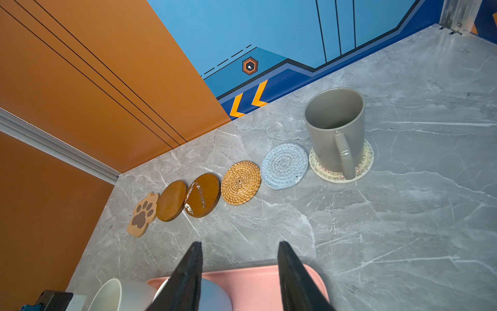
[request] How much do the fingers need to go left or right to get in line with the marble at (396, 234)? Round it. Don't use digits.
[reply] Right by twenty-one centimetres
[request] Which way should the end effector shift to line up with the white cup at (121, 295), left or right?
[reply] Left
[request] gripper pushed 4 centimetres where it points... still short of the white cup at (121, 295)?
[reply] Yes
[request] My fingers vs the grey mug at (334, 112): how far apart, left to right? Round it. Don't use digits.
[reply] Right by fifteen centimetres
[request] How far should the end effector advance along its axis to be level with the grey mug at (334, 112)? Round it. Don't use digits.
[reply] Twenty-two centimetres
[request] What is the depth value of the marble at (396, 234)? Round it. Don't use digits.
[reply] Twenty-four centimetres
